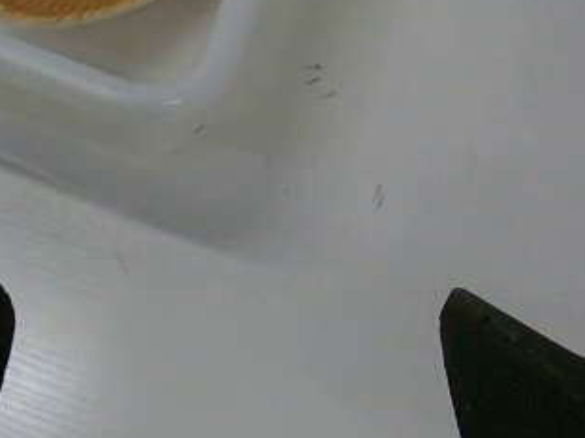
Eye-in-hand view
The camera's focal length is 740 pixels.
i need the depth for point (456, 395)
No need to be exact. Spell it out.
fourteen centimetres
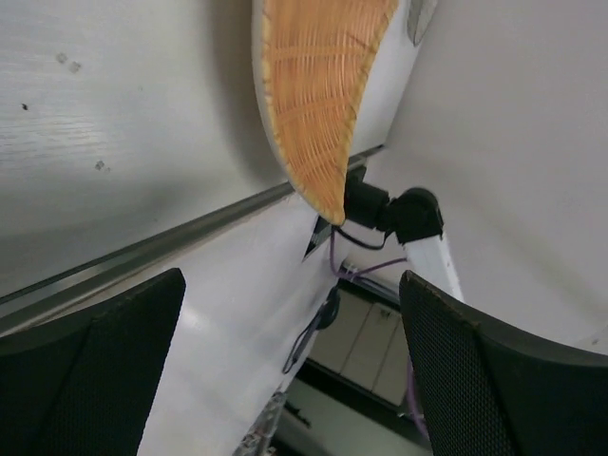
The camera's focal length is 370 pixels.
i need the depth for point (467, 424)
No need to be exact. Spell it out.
eight centimetres
